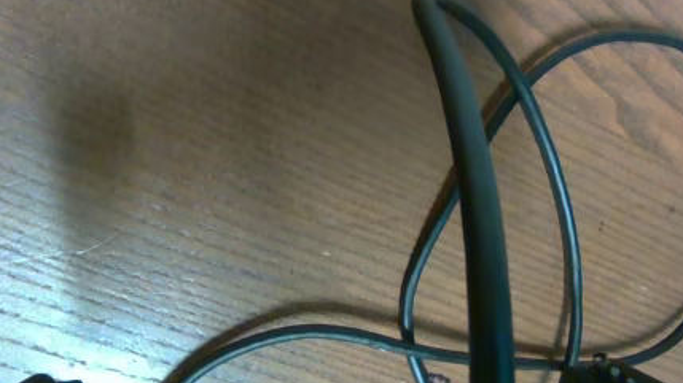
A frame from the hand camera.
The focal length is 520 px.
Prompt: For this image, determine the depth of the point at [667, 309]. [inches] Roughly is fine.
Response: Looks like 9 in.

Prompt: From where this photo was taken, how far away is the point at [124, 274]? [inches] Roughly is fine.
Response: Roughly 6 in from the viewpoint.

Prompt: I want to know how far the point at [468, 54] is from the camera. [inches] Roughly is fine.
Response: About 7 in.

